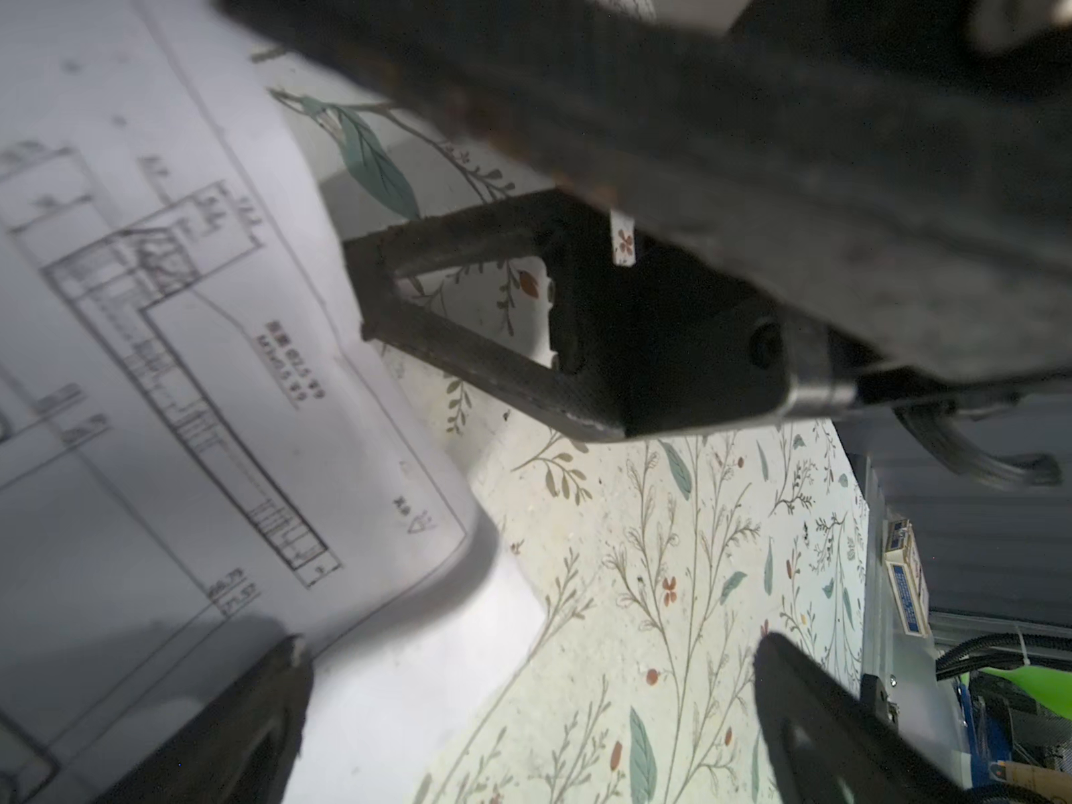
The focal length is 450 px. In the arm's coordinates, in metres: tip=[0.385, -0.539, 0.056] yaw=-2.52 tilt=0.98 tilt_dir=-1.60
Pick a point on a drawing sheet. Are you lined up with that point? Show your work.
Drawing sheet: pixel (130, 350)
Where the gripper would land if lowered vertically: (438, 636)
Error right in the picture ≈ -0.071 m
Error up in the picture ≈ 0.053 m
Picture right, in the arm's axes = (cos(yaw), sin(yaw)) = (cos(-2.52), sin(-2.52)) = (-0.813, -0.582)
Picture up, in the arm's axes = (-sin(yaw), cos(yaw)) = (0.582, -0.813)
Move = error right × picture right + error up × picture up = -0.071 × (-0.813, -0.582) + 0.053 × (0.582, -0.813) = (0.089, -0.002) m
Goal = tip + move = (0.385, -0.539) + (0.089, -0.002) = (0.474, -0.541) m
Length of the move = √(0.089² + (-0.002)²) = 0.089 m
Lined up (within 0.02 m)? 0.089 ≥ 0.02, so no
